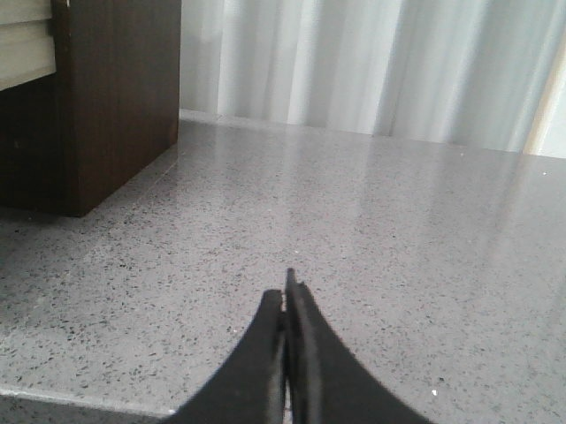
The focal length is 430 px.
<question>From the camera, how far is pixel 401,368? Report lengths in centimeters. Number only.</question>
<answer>24.1</answer>
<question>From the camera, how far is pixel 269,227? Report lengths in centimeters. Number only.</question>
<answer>38.2</answer>
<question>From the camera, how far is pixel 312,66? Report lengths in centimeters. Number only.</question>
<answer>73.3</answer>
